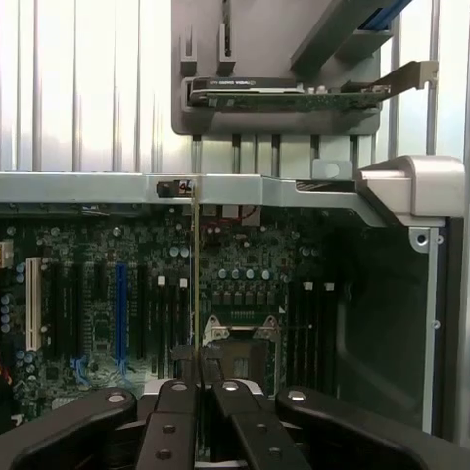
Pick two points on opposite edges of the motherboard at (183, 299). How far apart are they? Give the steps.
Physical size ~ 31.3 cm
Opposite edges: (0, 319), (334, 284)
Apparent size = sqrt((334 - 0)**2 + (319 - 284)**2) = 336 px
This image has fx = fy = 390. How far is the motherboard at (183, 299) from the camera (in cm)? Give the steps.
Distance from the camera = focal length * physical size / apparent size = 390 * 31.3 / 336 = 36.3 cm
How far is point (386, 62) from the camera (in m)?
0.385
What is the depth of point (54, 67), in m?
0.376
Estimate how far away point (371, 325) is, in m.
0.313
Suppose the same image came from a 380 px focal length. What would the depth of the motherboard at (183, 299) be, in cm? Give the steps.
Distance from the camera = focal length * physical size / apparent size = 380 * 31.3 / 336 = 35.4 cm
